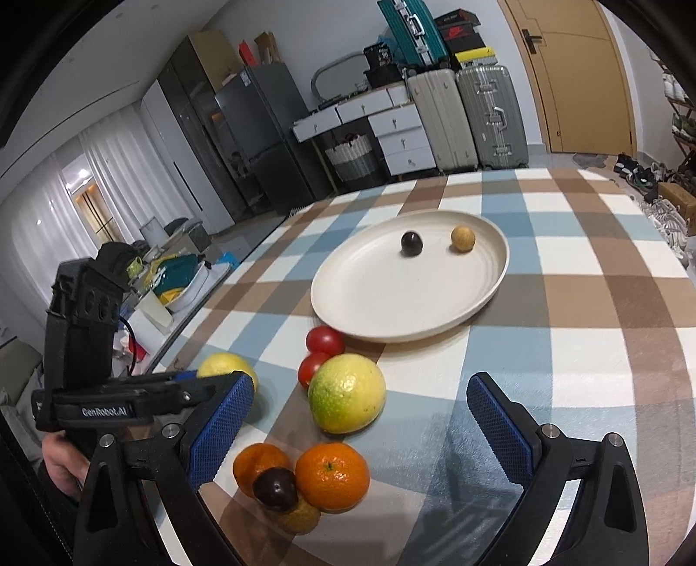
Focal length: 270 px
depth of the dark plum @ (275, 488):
11.1 centimetres.
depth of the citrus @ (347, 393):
14.9 centimetres.
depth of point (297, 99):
190.1 centimetres.
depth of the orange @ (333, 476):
11.9 centimetres.
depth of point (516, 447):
6.3 centimetres.
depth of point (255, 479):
11.7 centimetres.
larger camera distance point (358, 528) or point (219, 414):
Point (358, 528).
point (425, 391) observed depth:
17.5 centimetres.
